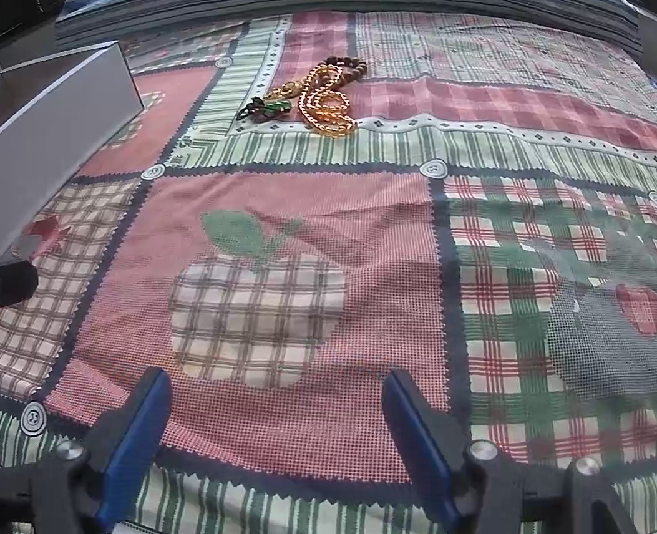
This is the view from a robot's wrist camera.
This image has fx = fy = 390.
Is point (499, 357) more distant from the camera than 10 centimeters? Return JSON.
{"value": true}

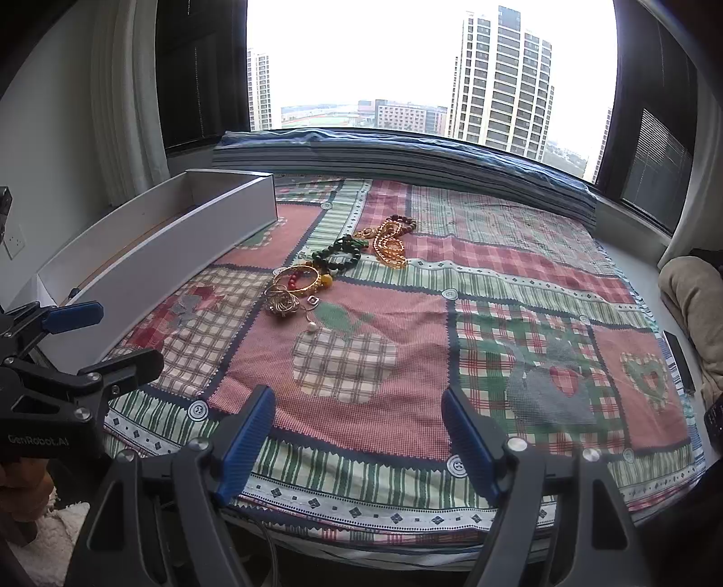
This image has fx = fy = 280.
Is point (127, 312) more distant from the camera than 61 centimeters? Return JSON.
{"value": false}

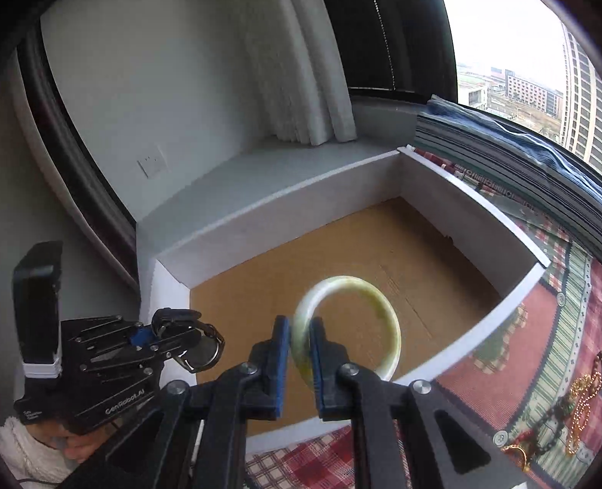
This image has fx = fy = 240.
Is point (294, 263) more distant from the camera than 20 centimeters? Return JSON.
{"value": true}

